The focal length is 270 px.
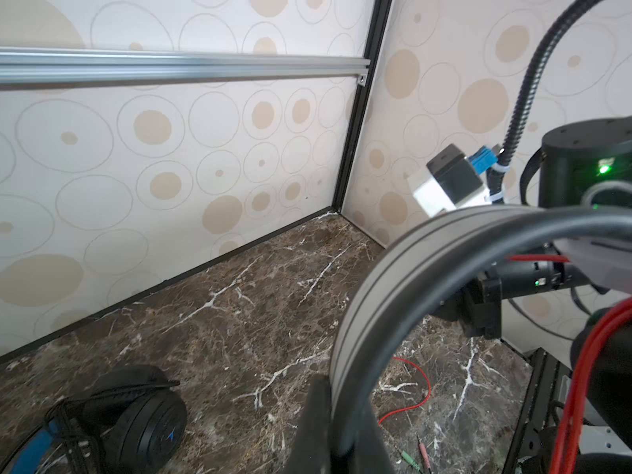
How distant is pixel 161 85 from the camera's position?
0.459 metres

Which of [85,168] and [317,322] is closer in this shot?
[85,168]

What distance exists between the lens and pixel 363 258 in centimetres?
79.2

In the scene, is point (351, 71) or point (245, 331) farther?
point (351, 71)

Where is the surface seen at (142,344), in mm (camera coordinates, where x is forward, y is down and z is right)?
(538, 192, -330)

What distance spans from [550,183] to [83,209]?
25.41 inches

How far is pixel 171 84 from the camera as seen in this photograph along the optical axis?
46.7 cm

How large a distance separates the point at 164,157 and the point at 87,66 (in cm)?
17.1

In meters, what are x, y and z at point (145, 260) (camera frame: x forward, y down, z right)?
(0.618, 0.049, -0.371)

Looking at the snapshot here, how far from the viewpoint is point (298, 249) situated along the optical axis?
780 millimetres

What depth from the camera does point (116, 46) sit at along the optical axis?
0.396m

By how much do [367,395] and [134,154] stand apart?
0.565m

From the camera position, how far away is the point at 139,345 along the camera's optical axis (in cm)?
53.6

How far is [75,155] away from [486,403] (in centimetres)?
85.8

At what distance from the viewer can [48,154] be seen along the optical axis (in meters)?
0.417

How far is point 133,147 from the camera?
48.3 centimetres

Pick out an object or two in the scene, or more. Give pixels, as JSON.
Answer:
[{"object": "red cord", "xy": [579, 369]}]

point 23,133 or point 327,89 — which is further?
point 327,89
